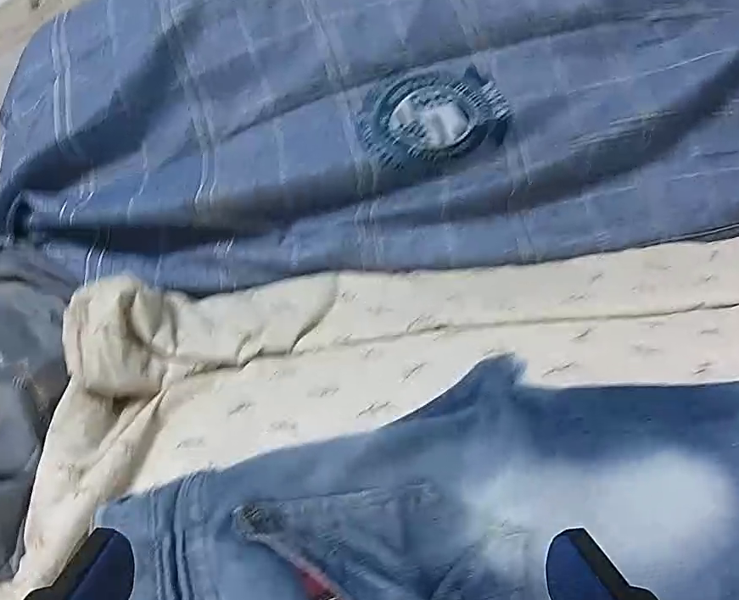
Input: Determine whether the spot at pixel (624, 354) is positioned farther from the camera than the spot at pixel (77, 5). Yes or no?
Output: No
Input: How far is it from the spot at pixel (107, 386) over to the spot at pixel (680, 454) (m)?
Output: About 0.419 meters, straight-line.
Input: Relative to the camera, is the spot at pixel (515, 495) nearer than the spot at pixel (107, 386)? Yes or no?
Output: Yes
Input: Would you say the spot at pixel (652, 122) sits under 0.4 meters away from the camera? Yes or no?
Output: No
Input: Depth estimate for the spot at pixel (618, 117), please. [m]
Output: Roughly 0.487 meters from the viewpoint.
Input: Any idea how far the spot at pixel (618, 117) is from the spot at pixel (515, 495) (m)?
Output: Best guess: 0.427 meters.
